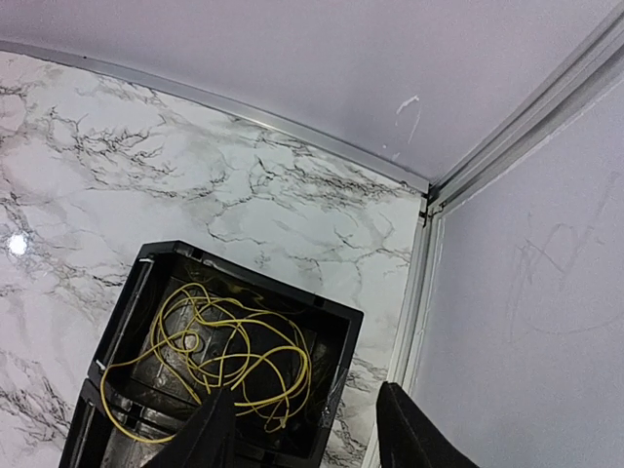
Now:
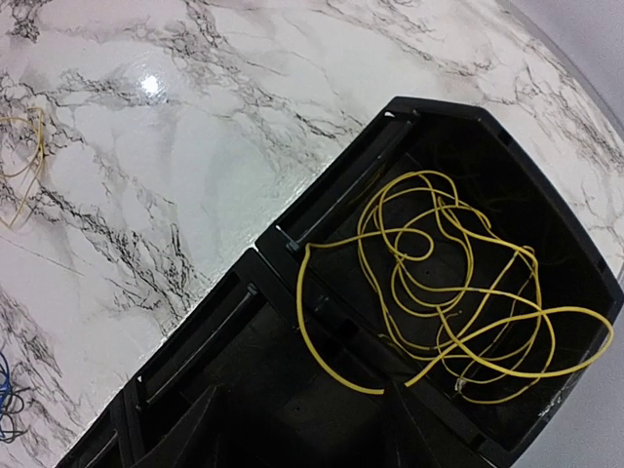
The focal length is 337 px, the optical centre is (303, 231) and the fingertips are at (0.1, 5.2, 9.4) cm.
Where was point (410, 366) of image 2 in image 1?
[184, 420]
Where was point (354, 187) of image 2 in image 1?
[130, 320]
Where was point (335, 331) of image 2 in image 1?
[130, 413]
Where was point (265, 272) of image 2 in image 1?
[94, 391]
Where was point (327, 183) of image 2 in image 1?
[115, 323]
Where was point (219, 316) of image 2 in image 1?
[83, 428]
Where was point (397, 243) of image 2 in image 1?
[181, 343]
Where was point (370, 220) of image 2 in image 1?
[160, 333]
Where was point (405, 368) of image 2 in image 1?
[178, 421]
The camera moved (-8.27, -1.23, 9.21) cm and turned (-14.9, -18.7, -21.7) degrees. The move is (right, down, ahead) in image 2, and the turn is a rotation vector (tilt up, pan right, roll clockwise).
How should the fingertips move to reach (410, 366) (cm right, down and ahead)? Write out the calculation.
In image 1: (184, 420)
Lens distortion: too large to triangulate
Depth by eye ≈ 12.8 cm
Right of the camera ≈ 4.4 cm
Down from the camera ≈ 5.6 cm
From the fingertips = (right, down, depth) - fingertips = (4.4, 5.6, 12.8) - (0.1, 5.2, 9.4) = (4.3, 0.4, 3.4) cm
If I closed now, would that point be between the fingertips? no
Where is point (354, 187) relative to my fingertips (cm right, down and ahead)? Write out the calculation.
In image 1: (130, 320)
Lens distortion: too large to triangulate
Depth by eye ≈ 16.6 cm
Right of the camera = (x - centre x) × depth / focal length = (354 - 303) × 16.6 / 337 = 2.5 cm
Down from the camera = (y - centre y) × depth / focal length = (187 - 231) × 16.6 / 337 = -2.2 cm
From the fingertips = (right, down, depth) - fingertips = (2.5, -2.2, 16.6) - (0.1, 5.2, 9.4) = (2.4, -7.4, 7.2) cm
If I closed now, would that point be between the fingertips? no
